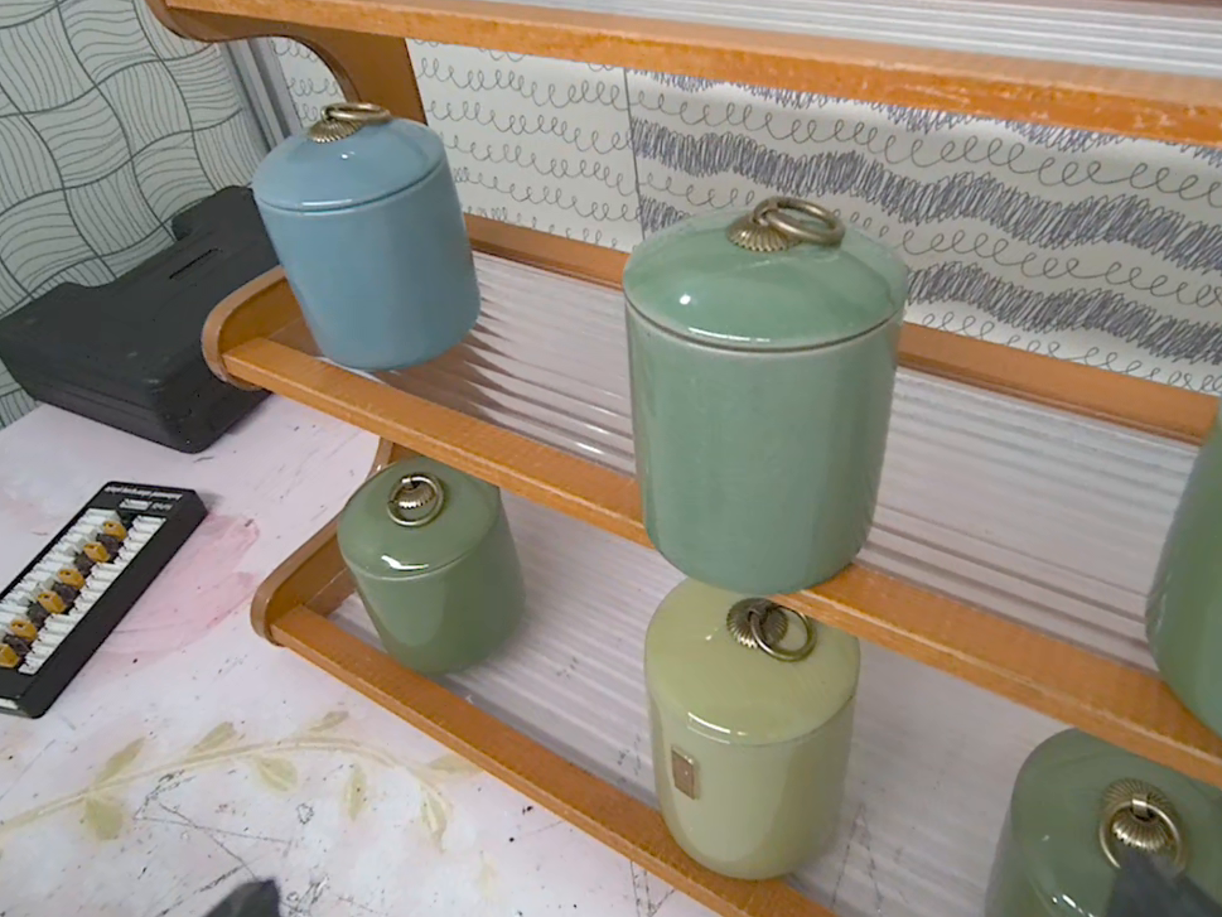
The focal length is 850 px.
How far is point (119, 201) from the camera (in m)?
0.701
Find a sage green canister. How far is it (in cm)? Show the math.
Location: (424, 539)
Opposite edges: (358, 595), (509, 532)
Size in pixels = √((509 - 358)² + (595 - 532)²) = 164 px
True size ≈ 7.1 cm
Distance = focal length · true size / size in pixels = 850 · 7.1 / 164 = 36.8 cm
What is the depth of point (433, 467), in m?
0.397
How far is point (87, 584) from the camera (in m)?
0.481
